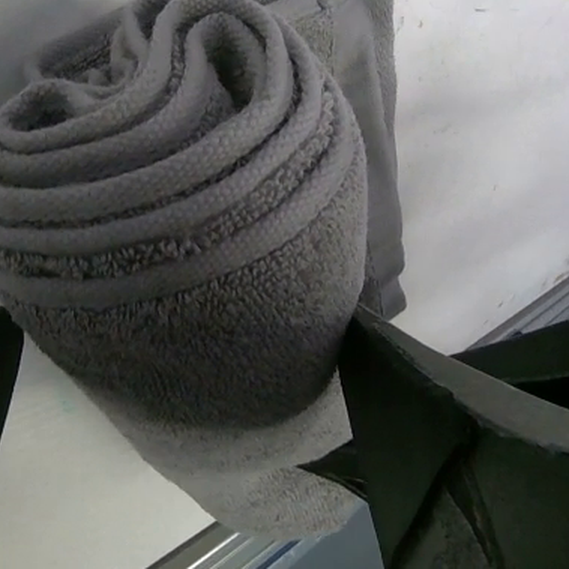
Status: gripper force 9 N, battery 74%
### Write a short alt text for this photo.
A rolled gray towel on a white surface, seen close up beside a black gripper.

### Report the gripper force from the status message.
9 N

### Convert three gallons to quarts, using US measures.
12 quarts

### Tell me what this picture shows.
A close-up view shows a rolled gray towel and another piece of gray fabric on a white surface, with black gripper parts at the edges.

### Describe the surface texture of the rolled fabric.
It has a fuzzy, looped terry texture with smoother woven edges.

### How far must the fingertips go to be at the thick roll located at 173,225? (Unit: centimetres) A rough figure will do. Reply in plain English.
About 6 cm from the thick roll located at 173,225.

